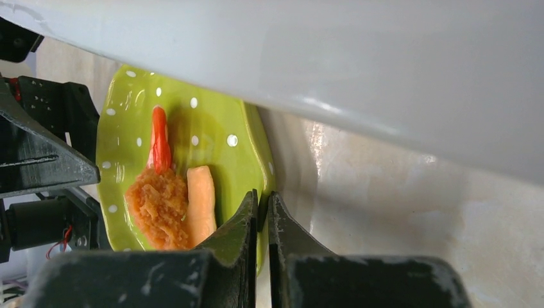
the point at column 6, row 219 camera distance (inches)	13
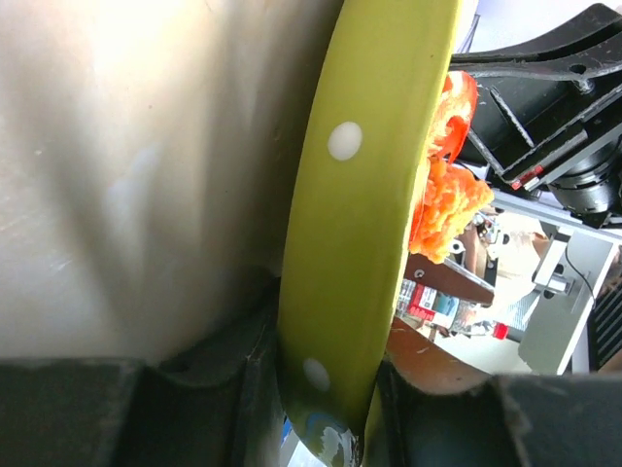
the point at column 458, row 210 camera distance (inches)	6
